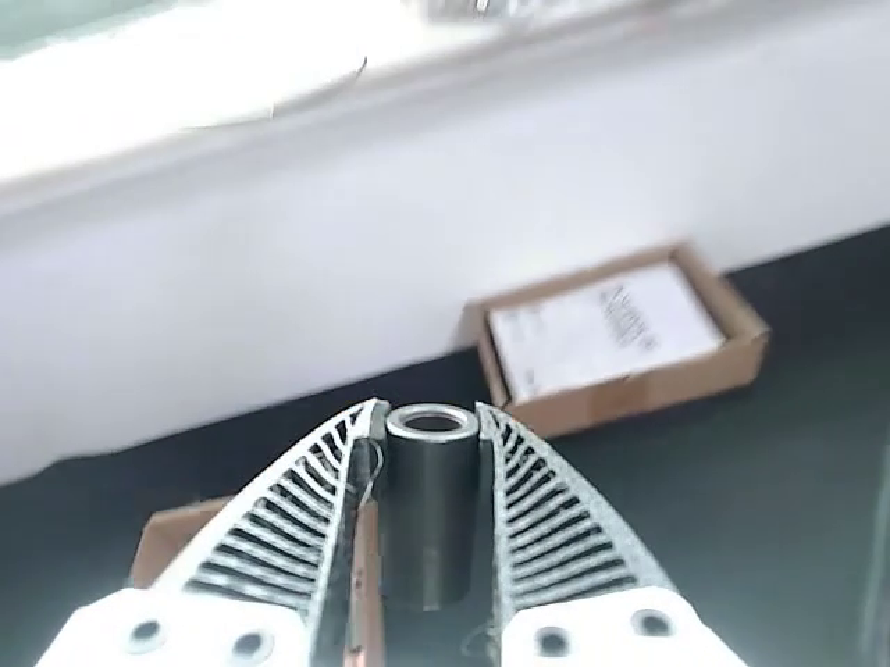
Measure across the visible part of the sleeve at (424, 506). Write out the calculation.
True size ~ 1.9 cm
Endpoints: (380, 503), (475, 511)
Size in pixels = sqrt((475 - 380)**2 + (511 - 503)**2) = 95 px
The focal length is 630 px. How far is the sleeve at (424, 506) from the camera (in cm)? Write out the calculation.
Distance = focal length * true size / size in pixels = 630 * 1.9 / 95 = 12.6 cm
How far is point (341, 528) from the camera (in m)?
0.098
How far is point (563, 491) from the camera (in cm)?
10.2
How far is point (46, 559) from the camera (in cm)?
50.0
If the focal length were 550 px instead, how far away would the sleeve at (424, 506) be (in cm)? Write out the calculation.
Distance = focal length * true size / size in pixels = 550 * 1.9 / 95 = 11.0 cm
